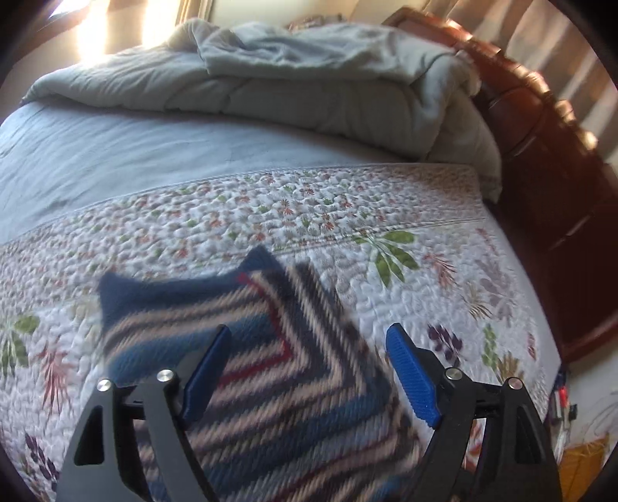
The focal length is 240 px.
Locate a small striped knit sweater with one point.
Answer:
(271, 367)

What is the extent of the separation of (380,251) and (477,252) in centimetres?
29.8

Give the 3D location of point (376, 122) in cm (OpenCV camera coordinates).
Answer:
(15.0, -30.9, 44.4)

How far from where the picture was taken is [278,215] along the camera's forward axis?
1.073 ft

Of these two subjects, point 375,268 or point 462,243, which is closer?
point 375,268

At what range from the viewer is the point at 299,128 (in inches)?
18.50

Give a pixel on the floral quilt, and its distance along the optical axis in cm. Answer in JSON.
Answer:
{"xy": [348, 208], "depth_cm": 36.9}

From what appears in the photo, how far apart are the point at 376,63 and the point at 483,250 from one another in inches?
19.65

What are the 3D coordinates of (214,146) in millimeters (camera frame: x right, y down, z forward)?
(-177, -218, 381)

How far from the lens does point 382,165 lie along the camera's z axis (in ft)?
1.504

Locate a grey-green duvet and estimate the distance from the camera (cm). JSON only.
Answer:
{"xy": [309, 88], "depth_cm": 39.5}

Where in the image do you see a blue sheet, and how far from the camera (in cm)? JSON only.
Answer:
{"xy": [136, 157], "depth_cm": 32.4}

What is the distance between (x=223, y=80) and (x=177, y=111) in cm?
14.2

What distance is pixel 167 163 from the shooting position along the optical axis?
335mm

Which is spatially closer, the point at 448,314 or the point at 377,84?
the point at 448,314

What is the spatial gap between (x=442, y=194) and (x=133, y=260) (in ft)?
2.045

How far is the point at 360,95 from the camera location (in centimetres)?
40.5

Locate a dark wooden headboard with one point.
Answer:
(549, 161)

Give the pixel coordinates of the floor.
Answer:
(586, 437)

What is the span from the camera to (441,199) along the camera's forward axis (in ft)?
1.587

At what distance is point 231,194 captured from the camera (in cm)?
32.8

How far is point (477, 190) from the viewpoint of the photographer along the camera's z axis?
0.540 meters
